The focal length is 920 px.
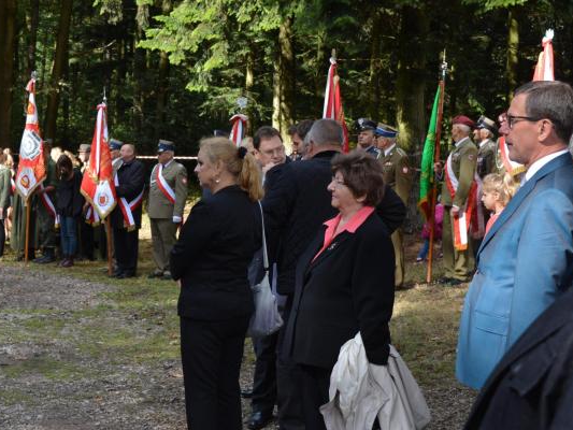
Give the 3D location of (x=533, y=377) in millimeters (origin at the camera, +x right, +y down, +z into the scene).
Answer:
(465, 306, 1737)

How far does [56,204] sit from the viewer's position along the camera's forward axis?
16092mm

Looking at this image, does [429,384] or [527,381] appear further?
[429,384]

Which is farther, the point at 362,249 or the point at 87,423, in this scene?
the point at 87,423

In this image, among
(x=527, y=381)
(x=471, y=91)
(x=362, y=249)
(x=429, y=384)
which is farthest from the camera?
(x=471, y=91)

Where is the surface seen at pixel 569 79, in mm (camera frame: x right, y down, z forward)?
(7792, -3748, 25457)

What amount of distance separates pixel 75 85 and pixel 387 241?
30.9 metres

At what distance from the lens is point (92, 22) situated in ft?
102

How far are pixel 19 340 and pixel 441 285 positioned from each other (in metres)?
5.80

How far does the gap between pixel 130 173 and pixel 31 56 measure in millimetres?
19177

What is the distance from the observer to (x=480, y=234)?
12236 mm

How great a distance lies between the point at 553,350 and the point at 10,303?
444 inches

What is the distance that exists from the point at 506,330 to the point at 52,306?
928 cm

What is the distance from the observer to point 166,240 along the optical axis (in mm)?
14415

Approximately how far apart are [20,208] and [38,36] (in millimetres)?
27870

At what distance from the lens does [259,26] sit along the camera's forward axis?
1706cm

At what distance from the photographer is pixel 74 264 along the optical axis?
16.0 meters

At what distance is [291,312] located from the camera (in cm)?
512

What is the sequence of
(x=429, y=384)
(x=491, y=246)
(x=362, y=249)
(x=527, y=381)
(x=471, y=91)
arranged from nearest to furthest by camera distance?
1. (x=527, y=381)
2. (x=491, y=246)
3. (x=362, y=249)
4. (x=429, y=384)
5. (x=471, y=91)

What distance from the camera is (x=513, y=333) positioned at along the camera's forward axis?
11.4ft

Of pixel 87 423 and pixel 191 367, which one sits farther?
pixel 87 423

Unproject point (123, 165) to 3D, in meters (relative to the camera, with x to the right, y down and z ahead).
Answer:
(-2.65, -0.81, 14.88)

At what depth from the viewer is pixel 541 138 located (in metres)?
3.61
